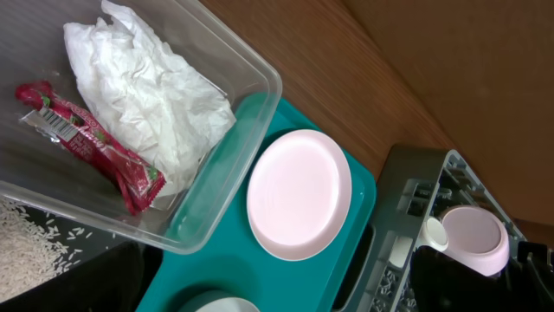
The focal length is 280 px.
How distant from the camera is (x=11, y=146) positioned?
0.789 feet

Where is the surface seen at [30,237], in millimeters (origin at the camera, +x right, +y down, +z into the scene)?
(-224, 73, 251)

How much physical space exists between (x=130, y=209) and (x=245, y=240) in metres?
0.165

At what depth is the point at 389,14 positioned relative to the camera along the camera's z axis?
0.437 m

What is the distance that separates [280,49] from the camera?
39.3 centimetres

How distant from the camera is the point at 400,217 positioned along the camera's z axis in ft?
1.525

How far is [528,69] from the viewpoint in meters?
0.406

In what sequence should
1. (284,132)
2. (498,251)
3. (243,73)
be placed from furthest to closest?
(498,251)
(284,132)
(243,73)

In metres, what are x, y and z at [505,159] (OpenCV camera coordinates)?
(0.507, 0.005, 0.622)

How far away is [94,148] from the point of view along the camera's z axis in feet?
0.795

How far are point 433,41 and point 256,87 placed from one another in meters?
0.323

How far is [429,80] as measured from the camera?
0.522 m

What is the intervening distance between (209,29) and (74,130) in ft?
0.471

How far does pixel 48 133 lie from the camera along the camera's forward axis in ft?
0.792

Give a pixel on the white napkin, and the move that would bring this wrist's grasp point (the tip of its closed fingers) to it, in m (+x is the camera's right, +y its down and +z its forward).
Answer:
(148, 95), offset (-0.123, -0.092, 0.172)

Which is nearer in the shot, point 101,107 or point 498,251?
point 101,107

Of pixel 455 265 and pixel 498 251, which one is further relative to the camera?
pixel 498 251

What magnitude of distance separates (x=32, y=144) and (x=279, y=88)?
227 mm
